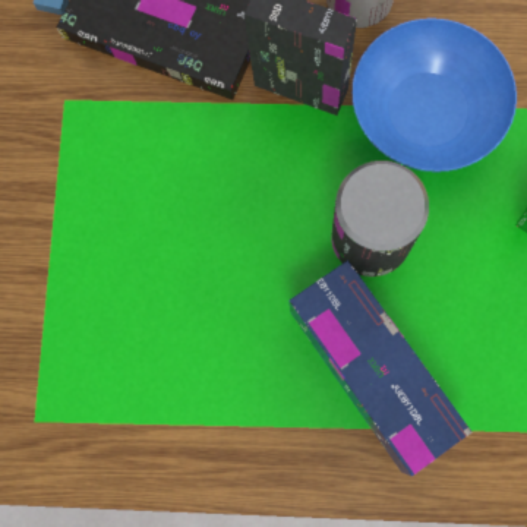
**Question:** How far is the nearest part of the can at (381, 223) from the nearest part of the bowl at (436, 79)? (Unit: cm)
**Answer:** 2.6

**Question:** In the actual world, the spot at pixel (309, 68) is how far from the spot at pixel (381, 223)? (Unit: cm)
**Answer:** 16.0

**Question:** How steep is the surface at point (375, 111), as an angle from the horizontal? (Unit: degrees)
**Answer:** 35

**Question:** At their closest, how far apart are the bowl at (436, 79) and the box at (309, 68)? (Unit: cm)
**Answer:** 0.5

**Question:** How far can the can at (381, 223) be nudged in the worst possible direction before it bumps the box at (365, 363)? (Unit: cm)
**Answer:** 0.7

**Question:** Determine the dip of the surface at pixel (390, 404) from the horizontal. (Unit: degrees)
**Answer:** 0

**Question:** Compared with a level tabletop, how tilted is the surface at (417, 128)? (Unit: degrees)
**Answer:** 0

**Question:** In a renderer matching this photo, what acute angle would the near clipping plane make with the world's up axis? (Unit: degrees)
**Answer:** 77

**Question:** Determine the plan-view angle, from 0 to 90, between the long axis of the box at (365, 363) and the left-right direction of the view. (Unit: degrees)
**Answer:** 56

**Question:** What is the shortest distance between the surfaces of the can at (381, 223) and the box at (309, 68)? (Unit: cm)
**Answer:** 8.7

